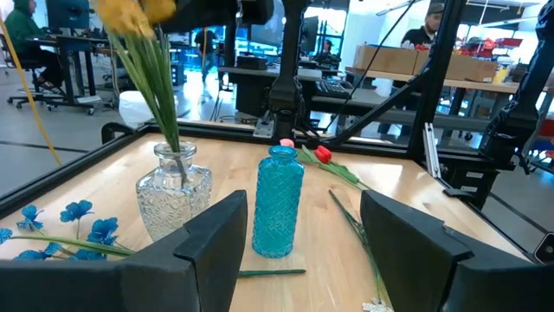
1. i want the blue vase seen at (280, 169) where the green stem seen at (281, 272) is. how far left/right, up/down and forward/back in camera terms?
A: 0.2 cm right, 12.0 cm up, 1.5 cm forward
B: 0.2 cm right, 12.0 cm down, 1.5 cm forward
B: 0.2 cm right, 12.0 cm down, 1.5 cm forward
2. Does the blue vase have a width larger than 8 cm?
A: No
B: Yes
A: No
